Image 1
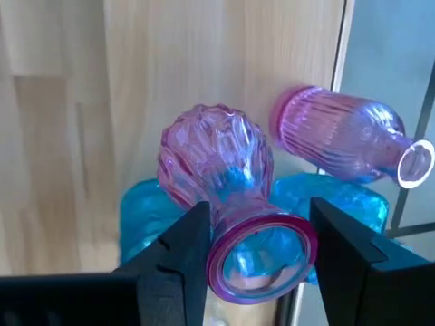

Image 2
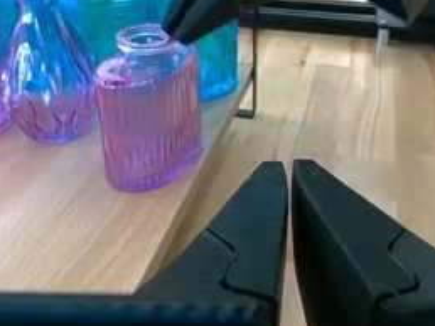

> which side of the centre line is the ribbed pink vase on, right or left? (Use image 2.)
Left.
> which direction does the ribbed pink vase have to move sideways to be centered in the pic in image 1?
Left.
